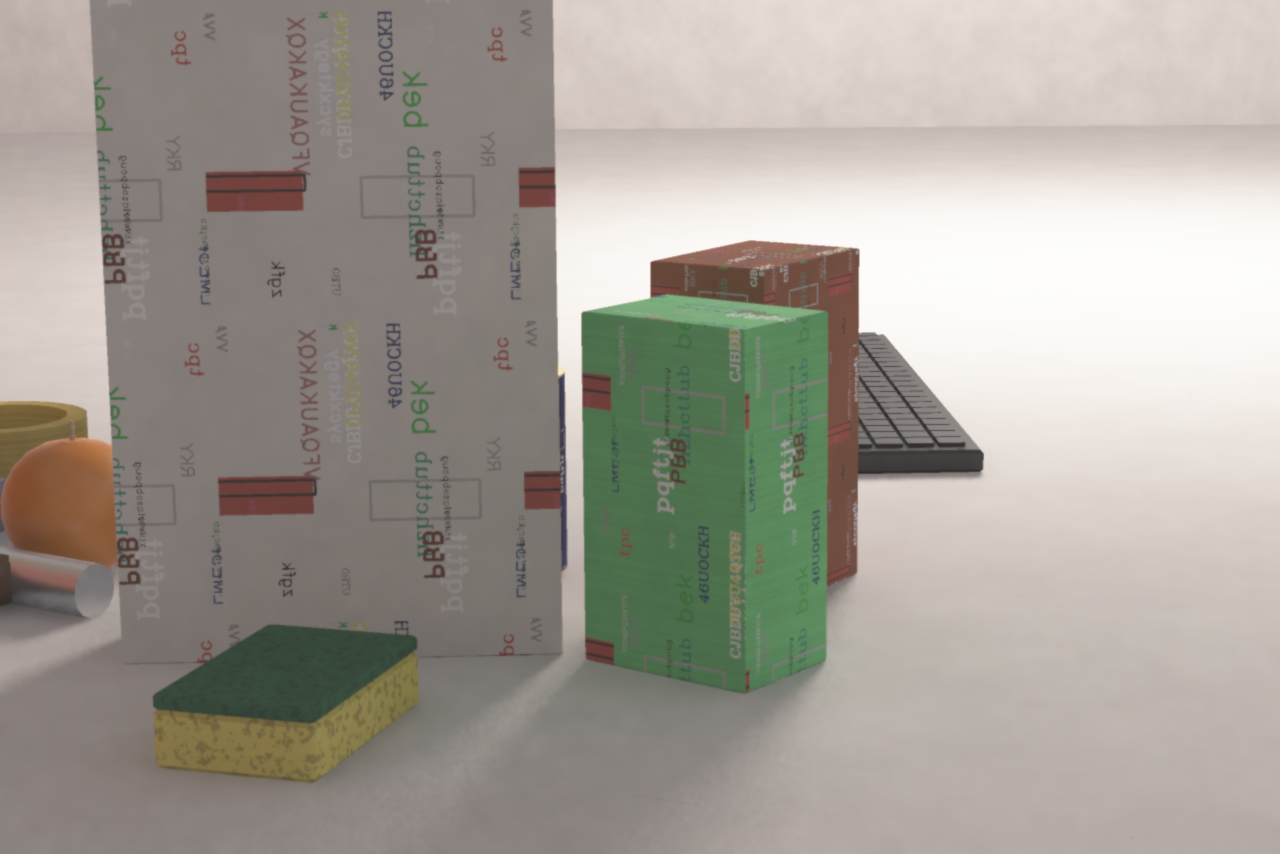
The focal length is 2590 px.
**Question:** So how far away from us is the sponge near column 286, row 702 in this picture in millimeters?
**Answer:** Around 1017 mm.

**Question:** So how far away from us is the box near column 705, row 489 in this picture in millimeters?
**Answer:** Around 1120 mm.

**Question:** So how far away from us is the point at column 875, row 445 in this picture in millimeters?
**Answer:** Around 1570 mm.

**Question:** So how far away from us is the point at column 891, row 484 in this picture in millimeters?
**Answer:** Around 1530 mm.

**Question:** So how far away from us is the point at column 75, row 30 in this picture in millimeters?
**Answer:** Around 3991 mm.

